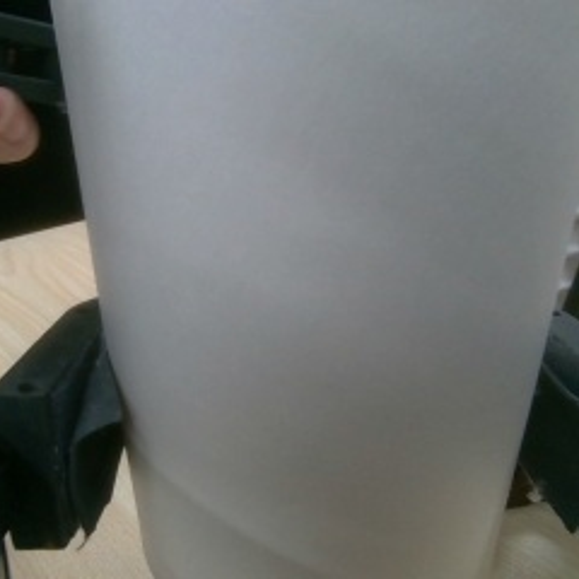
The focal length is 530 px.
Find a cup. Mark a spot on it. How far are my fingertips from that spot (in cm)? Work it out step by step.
Where the fingertips would meet: at (300, 330), depth ≈ 11.2 cm
Cup: at (334, 145), depth ≈ 4.1 cm
Ahead = object depth − fingertip depth = 4.1 − 11.2 = -7.1 cm
Right of the fingertips ≈ -0.3 cm
Down from the fingertips ≈ -2.0 cm
Total distance = √(ahead² + right² + down²) = √((-7.1)² + (-0.3)² + (-2.0)²) = 7.4 cm
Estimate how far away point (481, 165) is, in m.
0.04
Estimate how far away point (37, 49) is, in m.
0.12
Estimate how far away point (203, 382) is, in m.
0.05
